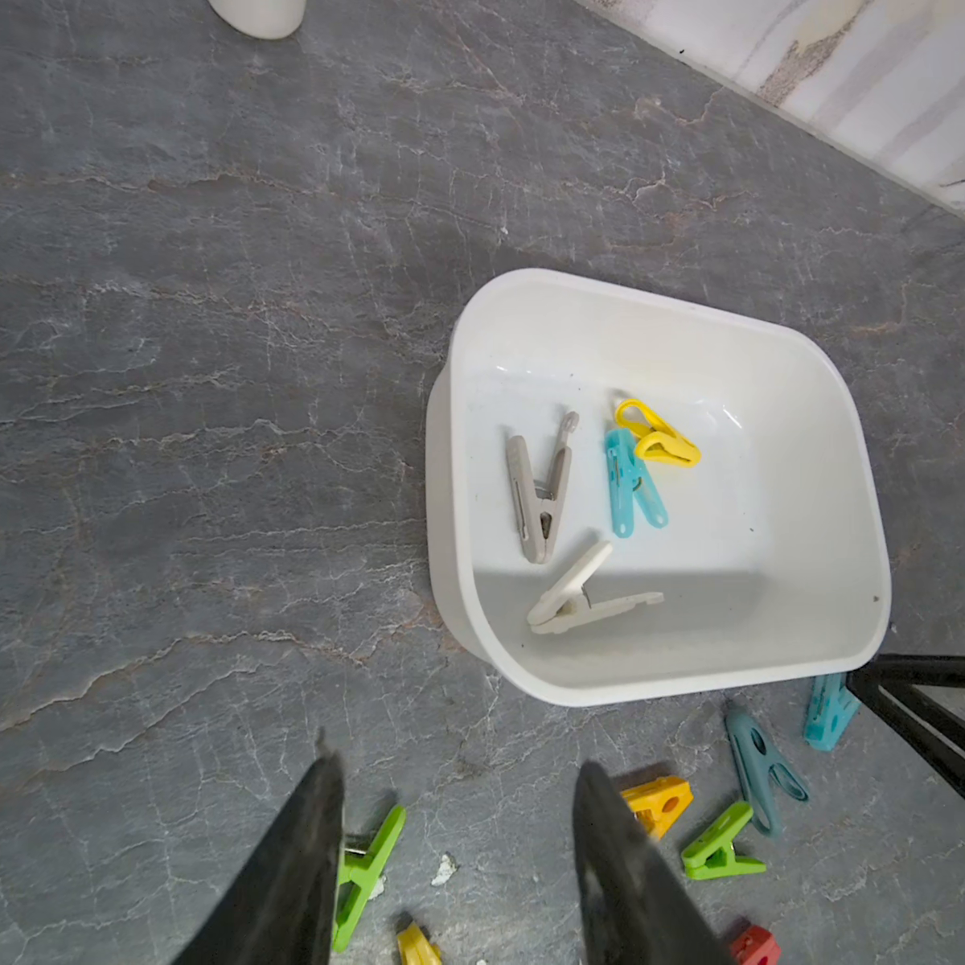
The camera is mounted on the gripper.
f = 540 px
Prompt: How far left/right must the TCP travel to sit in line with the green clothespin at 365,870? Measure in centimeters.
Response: Just about 3.3 cm left.

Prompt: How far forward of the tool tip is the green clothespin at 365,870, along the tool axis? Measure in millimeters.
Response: 56 mm from the fingertips.

